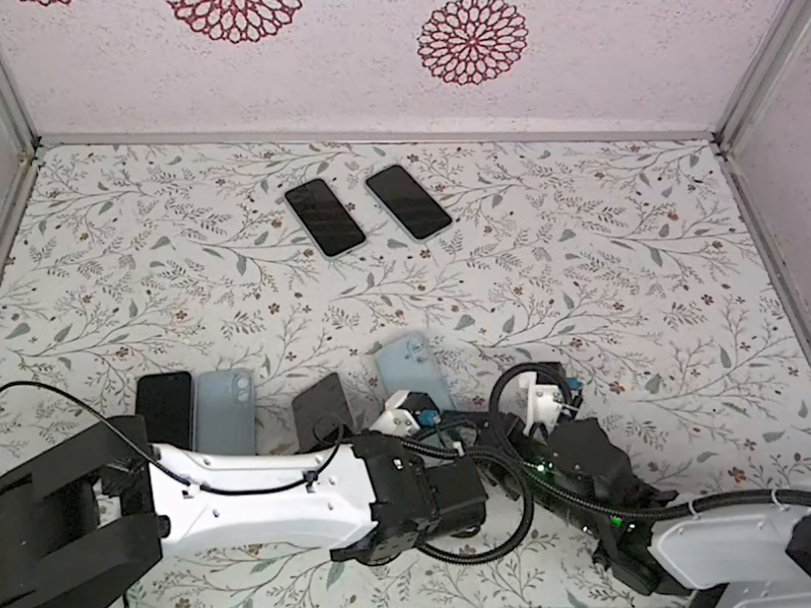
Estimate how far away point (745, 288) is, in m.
1.062
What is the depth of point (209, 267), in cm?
108.5
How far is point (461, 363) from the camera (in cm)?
98.1
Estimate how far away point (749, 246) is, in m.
1.104
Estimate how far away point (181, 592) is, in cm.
80.3
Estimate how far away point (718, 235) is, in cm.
112.3
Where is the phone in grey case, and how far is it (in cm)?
(332, 226), 111.9 cm
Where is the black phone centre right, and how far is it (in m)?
(410, 203), 1.145 m
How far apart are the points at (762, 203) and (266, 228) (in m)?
0.804
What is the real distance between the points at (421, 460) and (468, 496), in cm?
4.9
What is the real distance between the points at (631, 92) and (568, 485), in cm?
75.6
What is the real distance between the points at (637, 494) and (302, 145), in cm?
74.0
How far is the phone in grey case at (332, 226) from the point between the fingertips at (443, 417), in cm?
36.3
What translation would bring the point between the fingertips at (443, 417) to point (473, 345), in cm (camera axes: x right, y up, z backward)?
5.8, 5.8, -13.7
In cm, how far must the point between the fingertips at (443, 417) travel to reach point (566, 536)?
19.2
